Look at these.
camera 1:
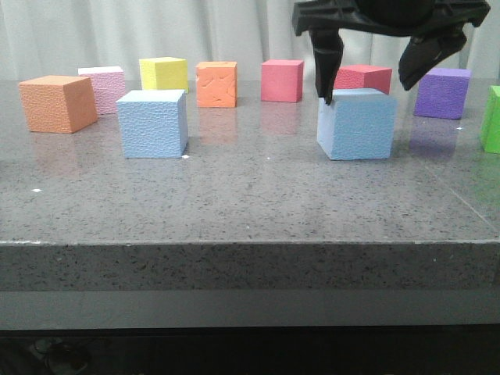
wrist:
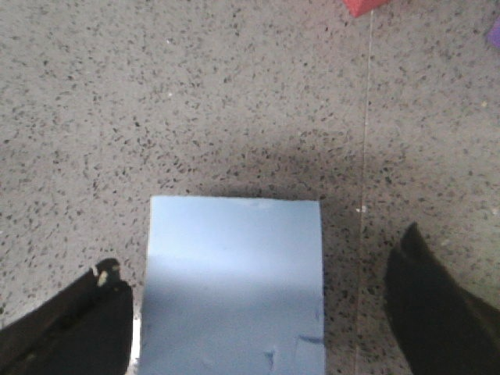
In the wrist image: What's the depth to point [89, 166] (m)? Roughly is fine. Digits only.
0.19
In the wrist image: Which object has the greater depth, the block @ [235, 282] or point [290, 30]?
point [290, 30]
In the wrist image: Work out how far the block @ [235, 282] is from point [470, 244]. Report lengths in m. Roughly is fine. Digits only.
0.13
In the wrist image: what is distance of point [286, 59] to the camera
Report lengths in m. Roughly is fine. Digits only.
0.21
